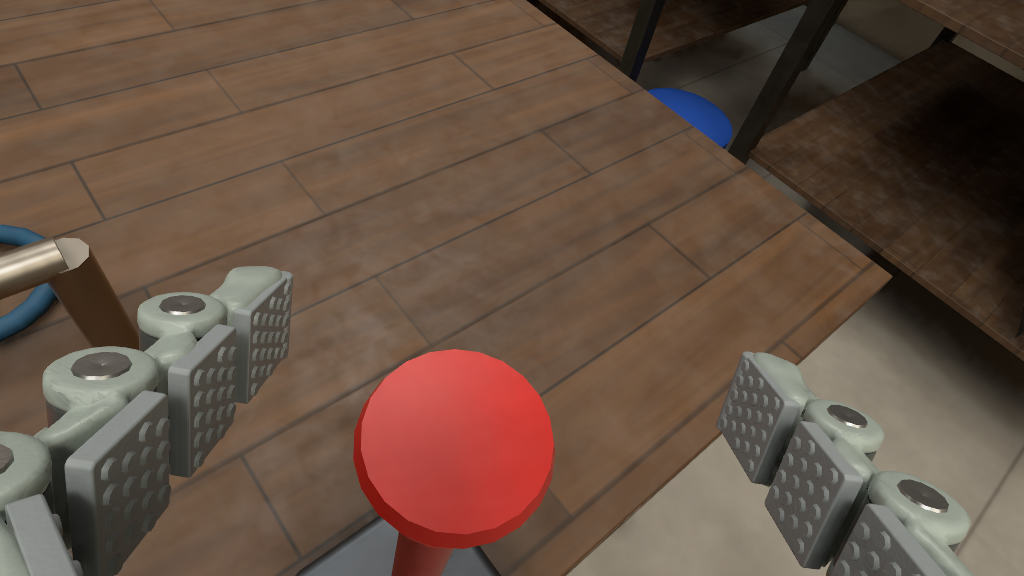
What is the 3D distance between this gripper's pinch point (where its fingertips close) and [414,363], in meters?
0.038

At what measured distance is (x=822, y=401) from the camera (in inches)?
5.18

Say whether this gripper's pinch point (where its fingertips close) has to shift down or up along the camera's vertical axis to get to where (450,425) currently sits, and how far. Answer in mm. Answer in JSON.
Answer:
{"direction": "down", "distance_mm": 20}

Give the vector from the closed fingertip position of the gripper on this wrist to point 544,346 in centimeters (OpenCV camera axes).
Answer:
(2.8, 3.5, 39.2)

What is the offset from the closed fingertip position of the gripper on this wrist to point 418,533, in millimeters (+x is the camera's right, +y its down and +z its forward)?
(-24, 43, 2)

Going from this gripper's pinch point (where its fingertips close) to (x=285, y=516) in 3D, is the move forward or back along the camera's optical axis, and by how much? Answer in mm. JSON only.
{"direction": "forward", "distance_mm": 270}

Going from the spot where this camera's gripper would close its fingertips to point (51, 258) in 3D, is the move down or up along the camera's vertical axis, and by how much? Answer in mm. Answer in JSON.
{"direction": "up", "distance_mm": 34}

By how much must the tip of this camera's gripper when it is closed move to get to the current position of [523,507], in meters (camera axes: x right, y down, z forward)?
(0.002, 0.039, 0.007)

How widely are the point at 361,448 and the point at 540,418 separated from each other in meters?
0.049

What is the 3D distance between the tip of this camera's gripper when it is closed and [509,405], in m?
0.028

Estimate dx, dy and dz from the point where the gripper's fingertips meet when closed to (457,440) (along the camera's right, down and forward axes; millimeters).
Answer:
(-15, 23, 12)

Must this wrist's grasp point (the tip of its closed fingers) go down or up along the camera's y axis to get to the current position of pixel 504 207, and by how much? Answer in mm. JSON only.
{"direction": "up", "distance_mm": 102}

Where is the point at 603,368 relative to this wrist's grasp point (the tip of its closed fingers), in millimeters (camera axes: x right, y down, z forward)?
(79, 54, 388)

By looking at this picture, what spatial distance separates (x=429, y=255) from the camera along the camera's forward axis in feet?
1.917

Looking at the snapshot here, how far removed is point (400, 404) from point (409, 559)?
0.349 feet

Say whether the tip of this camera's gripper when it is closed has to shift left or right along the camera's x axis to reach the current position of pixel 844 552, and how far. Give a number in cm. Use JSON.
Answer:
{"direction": "right", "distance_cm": 5.6}

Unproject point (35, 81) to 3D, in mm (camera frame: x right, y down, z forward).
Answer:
(-503, -218, 645)

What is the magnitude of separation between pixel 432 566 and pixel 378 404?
0.111 metres

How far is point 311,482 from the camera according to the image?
436mm

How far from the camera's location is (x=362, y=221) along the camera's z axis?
59.7 centimetres
